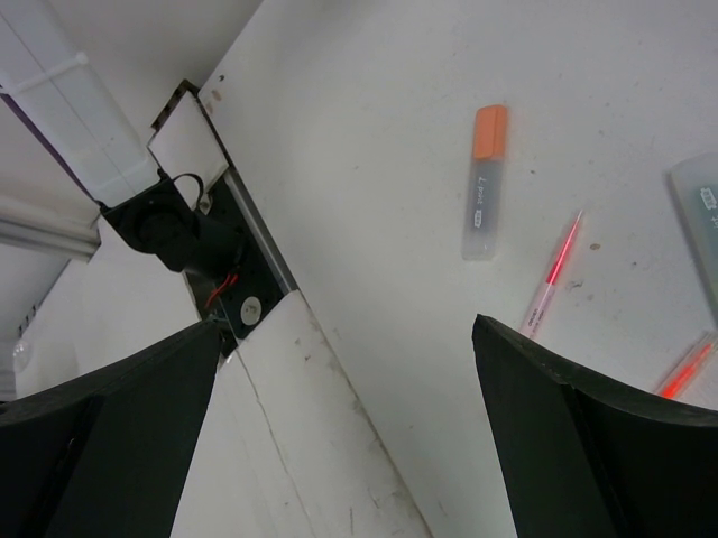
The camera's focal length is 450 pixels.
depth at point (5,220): 61.0 cm
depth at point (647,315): 25.3 cm
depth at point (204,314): 49.8 cm
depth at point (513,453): 11.2 cm
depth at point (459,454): 30.0 cm
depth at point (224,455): 43.2 cm
